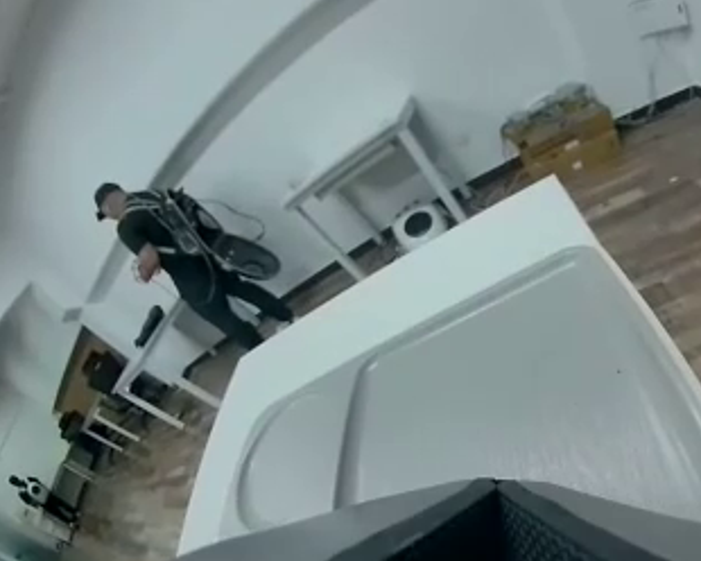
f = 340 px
Question: how far away is the spot at pixel (589, 281) from the camera in this shot
Options: 295mm | 209mm
Answer: 209mm

Question: how far away is the spot at pixel (498, 254) from the camera in this shot
Options: 750mm | 481mm | 308mm
Answer: 308mm

Question: Estimate depth: the spot at pixel (609, 236).
Options: 1129mm | 3475mm | 1981mm
Answer: 1129mm

Question: Figure out whether the spot at pixel (281, 30) or the spot at pixel (528, 283) is nearer the camera.
Options: the spot at pixel (281, 30) | the spot at pixel (528, 283)
Answer: the spot at pixel (528, 283)

Question: How far into the scene is the spot at pixel (604, 351), counting from the camera?
Options: 259mm | 405mm | 631mm | 166mm
Answer: 166mm

Question: So how far away from us is the spot at pixel (647, 290) in this picture?
Options: 859mm | 1678mm
Answer: 859mm

